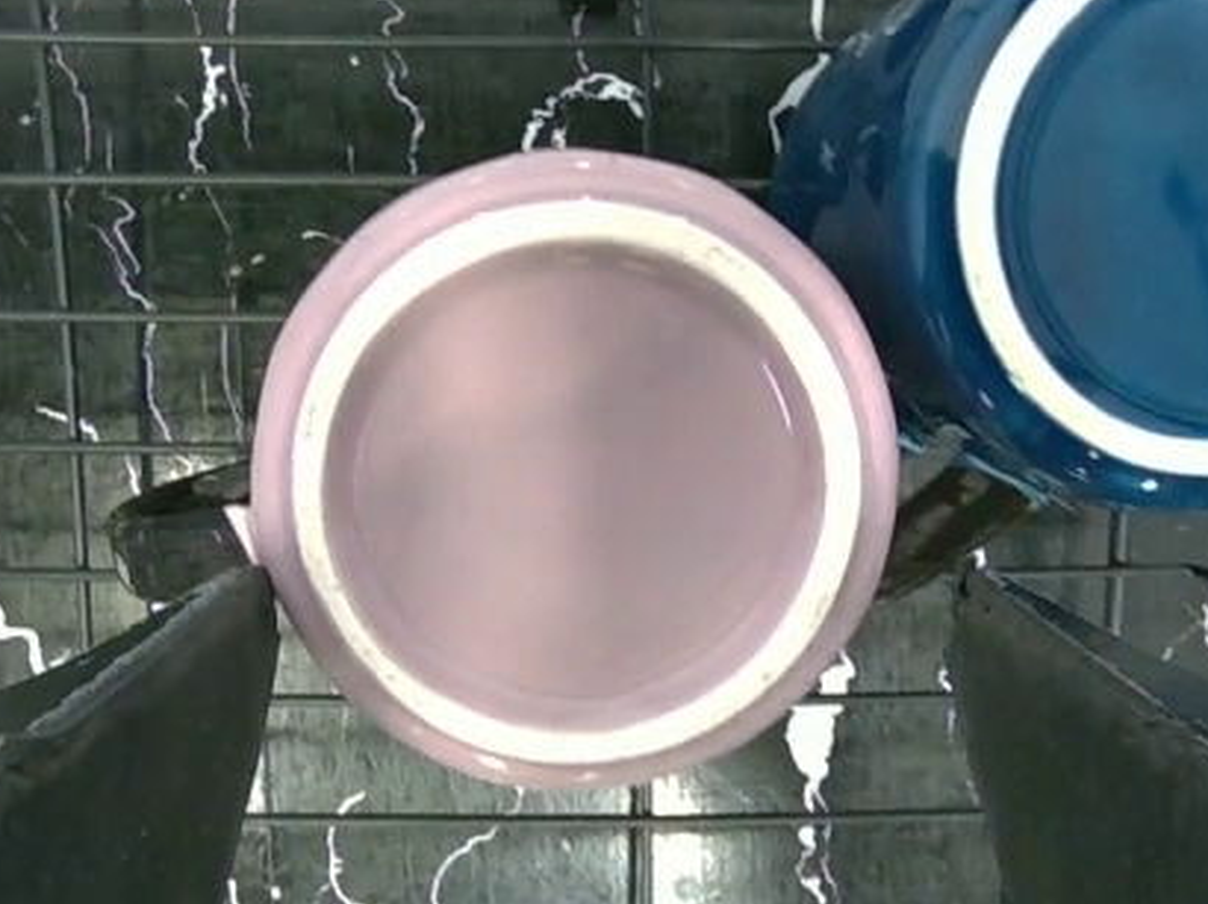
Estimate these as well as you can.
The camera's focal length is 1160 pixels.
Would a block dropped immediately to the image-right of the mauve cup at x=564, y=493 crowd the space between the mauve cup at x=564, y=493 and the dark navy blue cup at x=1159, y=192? yes
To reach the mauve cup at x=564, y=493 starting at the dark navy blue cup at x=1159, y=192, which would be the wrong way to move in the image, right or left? right
